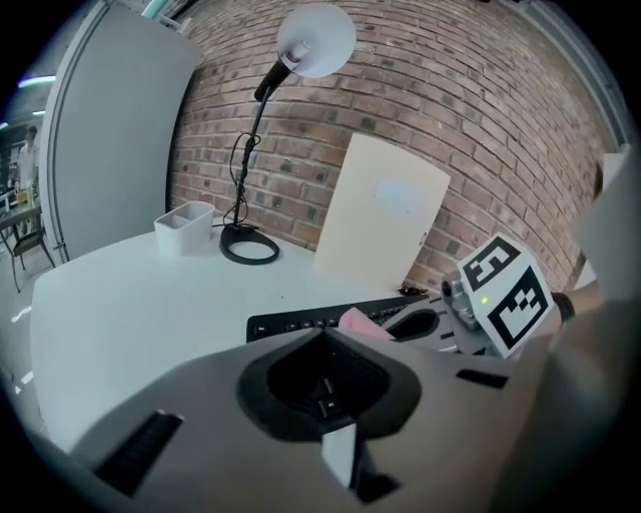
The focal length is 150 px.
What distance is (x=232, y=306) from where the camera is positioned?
199 millimetres

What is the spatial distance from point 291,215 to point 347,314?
1.193ft

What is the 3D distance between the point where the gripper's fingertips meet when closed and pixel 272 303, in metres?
0.15

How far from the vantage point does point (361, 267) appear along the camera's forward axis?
35.5cm

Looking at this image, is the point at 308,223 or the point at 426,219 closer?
the point at 426,219

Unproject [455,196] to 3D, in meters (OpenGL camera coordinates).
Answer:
(0.374, 0.166, -0.327)

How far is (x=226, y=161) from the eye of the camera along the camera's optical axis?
1.450 feet

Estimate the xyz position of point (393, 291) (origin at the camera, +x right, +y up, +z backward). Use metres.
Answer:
(0.189, -0.094, -0.376)

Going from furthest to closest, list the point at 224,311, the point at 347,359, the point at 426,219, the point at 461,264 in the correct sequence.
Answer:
the point at 426,219 > the point at 224,311 > the point at 461,264 > the point at 347,359

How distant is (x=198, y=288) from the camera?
0.20 metres

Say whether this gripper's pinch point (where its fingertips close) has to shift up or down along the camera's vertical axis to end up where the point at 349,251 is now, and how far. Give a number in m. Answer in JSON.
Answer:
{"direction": "up", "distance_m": 0.062}

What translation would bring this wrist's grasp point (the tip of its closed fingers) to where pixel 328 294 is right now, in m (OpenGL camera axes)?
(0.004, -0.024, -0.191)

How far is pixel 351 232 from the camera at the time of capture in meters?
0.33

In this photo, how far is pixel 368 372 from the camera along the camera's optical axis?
0.197 ft

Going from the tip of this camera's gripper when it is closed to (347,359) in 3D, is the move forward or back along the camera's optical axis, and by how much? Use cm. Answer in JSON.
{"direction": "back", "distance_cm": 3.6}

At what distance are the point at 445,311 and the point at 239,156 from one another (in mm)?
648

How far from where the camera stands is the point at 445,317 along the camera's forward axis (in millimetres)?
124

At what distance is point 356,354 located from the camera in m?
0.07

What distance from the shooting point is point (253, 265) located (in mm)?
309

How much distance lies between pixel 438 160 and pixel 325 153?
315 mm

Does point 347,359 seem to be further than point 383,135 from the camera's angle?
No

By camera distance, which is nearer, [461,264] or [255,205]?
[461,264]

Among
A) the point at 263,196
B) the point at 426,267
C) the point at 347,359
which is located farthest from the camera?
the point at 263,196

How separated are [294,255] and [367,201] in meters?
0.23

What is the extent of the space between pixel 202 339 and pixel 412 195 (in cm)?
42.7

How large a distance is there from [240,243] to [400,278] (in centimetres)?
42.7

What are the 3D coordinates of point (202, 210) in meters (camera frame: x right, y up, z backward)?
(-0.303, 0.114, -0.316)
